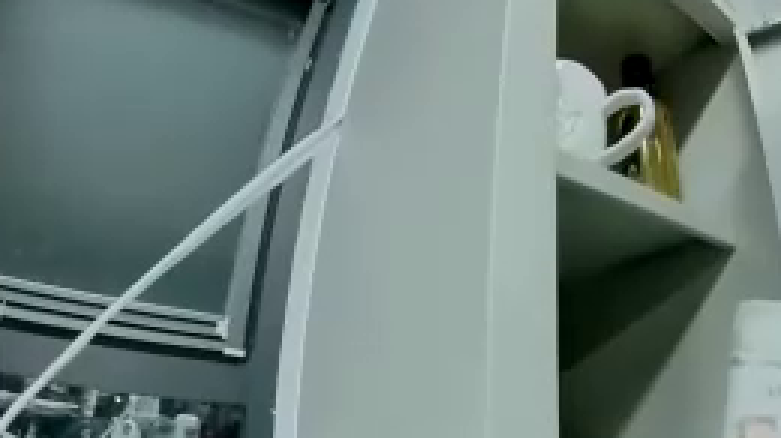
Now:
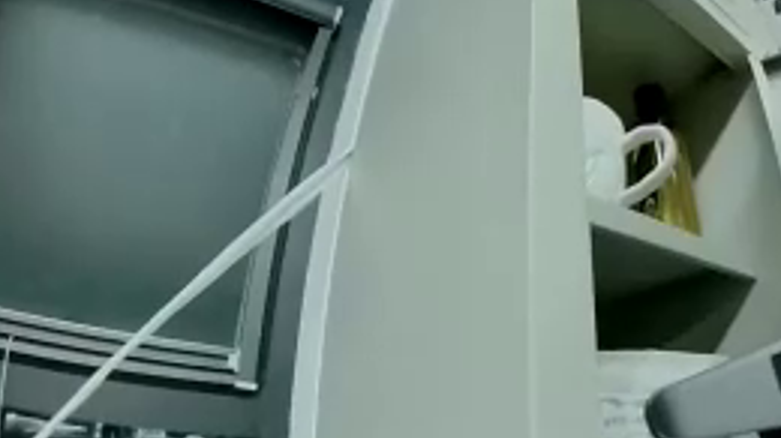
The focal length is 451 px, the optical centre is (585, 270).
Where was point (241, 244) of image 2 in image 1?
[229, 209]
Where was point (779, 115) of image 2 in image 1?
[762, 87]
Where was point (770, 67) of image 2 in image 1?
[754, 40]
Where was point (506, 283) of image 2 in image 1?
[473, 220]
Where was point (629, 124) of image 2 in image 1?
[610, 88]
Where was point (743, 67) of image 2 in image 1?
[728, 40]
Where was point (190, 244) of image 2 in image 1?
[183, 213]
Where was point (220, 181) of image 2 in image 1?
[213, 151]
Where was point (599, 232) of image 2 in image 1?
[575, 190]
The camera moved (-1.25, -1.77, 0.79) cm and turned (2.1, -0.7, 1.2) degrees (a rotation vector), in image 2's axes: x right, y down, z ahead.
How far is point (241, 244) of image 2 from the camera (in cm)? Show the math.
Match in image 1: (229, 209)
Lens distortion: too large to triangulate
Estimated depth ≈ 43.7 cm
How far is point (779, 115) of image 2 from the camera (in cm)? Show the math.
Match in image 1: (762, 87)
Lens distortion: too large to triangulate
Estimated depth ≈ 42.0 cm
